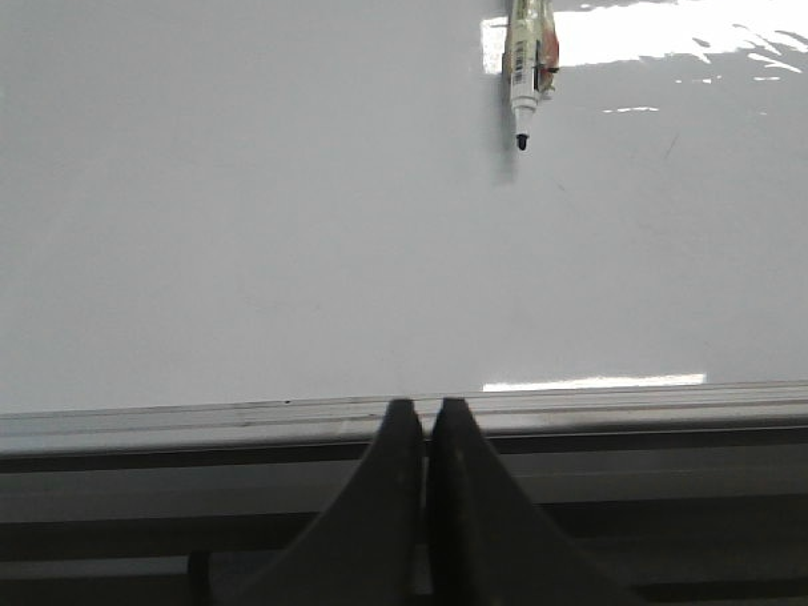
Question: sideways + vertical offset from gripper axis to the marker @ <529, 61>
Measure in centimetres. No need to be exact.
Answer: 6 cm right, then 5 cm up.

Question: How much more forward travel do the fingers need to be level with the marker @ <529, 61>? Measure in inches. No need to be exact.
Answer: 10 in.

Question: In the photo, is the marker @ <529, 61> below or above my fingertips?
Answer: Above.

